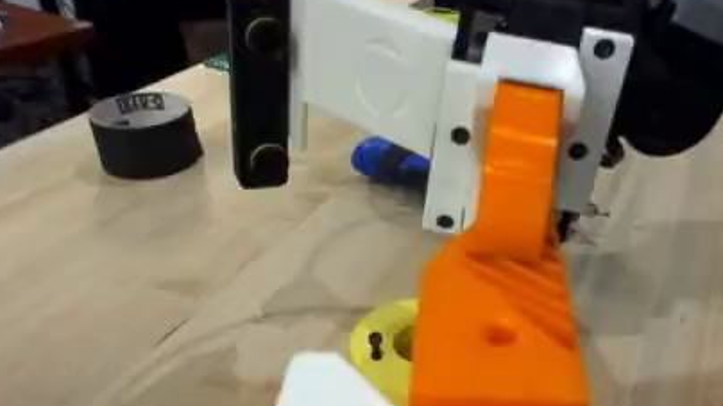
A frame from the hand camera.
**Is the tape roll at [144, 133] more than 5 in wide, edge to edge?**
No

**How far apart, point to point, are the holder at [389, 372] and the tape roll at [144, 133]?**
My estimate is 34.2 cm.

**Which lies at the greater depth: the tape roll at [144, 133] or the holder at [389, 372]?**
That would be the tape roll.

